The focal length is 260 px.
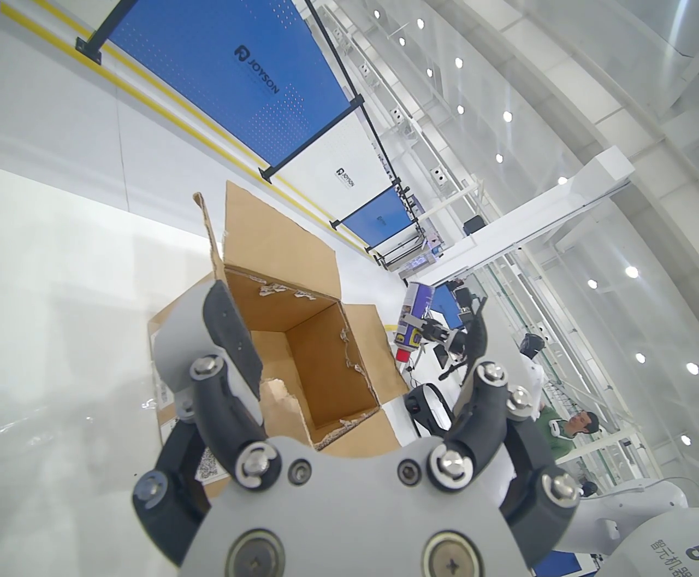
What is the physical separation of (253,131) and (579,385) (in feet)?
30.003

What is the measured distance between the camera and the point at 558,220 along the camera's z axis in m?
5.810

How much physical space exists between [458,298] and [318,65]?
214.7 cm

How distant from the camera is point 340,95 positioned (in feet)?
6.942

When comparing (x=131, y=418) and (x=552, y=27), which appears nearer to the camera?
(x=131, y=418)

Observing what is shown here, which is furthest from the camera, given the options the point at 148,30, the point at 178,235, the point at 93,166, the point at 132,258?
the point at 148,30

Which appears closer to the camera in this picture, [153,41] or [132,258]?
[132,258]

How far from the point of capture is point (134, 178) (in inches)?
47.82

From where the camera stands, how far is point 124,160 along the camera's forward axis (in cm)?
121.0

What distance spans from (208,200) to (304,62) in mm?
1213

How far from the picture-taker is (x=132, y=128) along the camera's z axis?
1.345 metres

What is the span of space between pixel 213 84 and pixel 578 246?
837.9cm

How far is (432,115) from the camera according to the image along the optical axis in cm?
814.7

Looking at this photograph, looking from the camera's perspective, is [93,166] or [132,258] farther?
[93,166]

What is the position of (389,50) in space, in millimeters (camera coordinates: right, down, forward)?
(1048, -7548, 7910)

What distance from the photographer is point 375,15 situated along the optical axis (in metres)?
7.592

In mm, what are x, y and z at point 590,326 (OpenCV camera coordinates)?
(6133, 998, 6538)

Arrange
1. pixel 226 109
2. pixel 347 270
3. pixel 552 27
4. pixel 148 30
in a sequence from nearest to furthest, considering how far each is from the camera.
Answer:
pixel 148 30 → pixel 226 109 → pixel 347 270 → pixel 552 27

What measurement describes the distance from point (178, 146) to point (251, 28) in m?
0.852

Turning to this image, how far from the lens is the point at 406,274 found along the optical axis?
732.7 cm

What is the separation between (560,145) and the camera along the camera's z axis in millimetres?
6057

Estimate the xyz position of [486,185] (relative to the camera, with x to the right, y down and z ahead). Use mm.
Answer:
(3877, -3059, 7642)

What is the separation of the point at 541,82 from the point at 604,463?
8.286 meters
